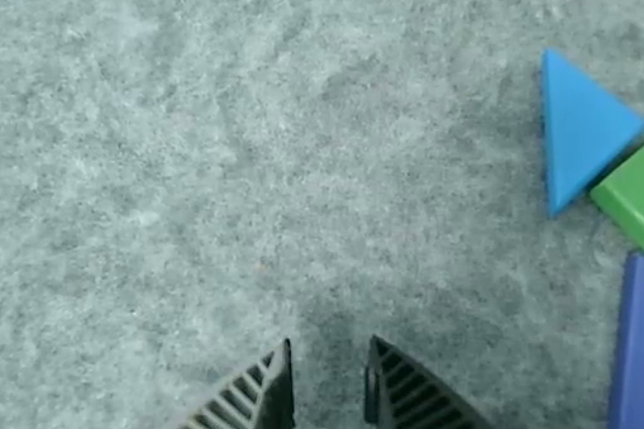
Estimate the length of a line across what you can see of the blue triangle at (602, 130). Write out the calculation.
Real span ≈ 2.4 cm
Edge pixels: (546, 132), (642, 130)
Apparent span = √((642 − 546)² + (132 − 130)²) = 96 px
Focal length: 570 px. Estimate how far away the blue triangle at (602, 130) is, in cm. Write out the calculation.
Distance = focal length × real span / apparent span = 570 × 2.4 / 96 = 14.2 cm
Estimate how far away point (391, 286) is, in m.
0.155
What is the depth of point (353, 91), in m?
0.167
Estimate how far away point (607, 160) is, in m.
0.150
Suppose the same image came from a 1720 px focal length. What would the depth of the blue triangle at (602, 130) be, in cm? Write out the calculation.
Distance = focal length × real span / apparent span = 1720 × 2.4 / 96 = 43.0 cm
